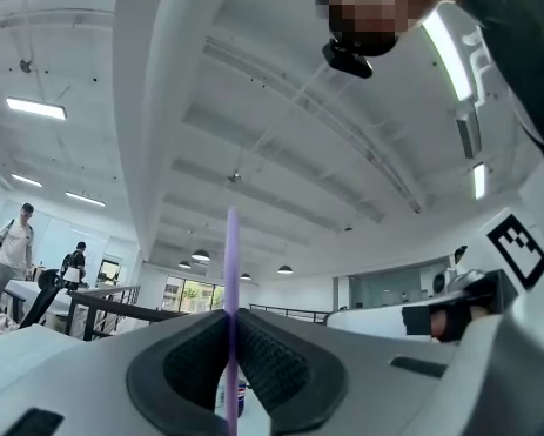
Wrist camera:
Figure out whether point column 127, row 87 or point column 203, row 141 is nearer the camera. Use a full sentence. Between point column 203, row 141 and point column 127, row 87, the one more in the foreground is point column 127, row 87.
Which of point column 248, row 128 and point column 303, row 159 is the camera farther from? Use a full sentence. Between point column 303, row 159 and point column 248, row 128, the one that lies farther from the camera is point column 303, row 159.
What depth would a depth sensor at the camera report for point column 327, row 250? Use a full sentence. The photo places point column 327, row 250 at a depth of 639 cm.
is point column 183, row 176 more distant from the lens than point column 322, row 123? Yes.
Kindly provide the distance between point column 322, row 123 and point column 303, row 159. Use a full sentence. Point column 303, row 159 lies at a distance from point column 322, row 123 of about 104 cm.
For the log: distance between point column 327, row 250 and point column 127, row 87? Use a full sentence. A string stretched from point column 327, row 250 to point column 127, row 87 would measure 665 cm.
